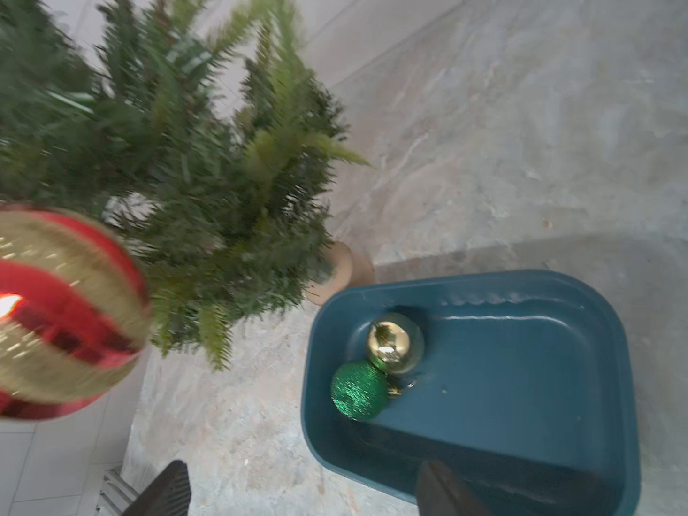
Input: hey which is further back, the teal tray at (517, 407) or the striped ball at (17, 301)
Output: teal tray
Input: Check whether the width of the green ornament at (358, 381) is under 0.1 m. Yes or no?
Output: Yes
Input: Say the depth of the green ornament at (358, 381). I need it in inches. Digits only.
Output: 12.2
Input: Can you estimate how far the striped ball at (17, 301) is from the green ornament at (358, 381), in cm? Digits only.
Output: 26.5
